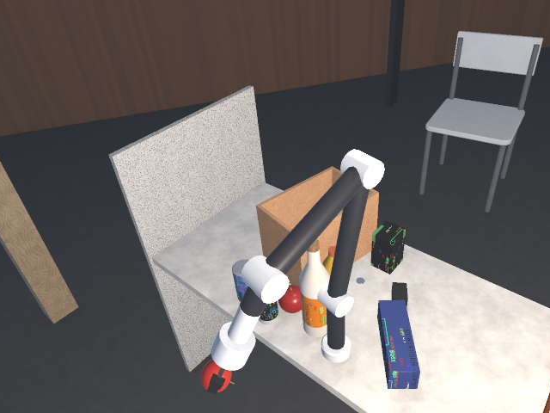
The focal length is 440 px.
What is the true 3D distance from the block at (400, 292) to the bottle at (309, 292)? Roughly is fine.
0.3 m

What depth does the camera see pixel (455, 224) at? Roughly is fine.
2.5 m

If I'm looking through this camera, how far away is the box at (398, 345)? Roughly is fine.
1.1 m

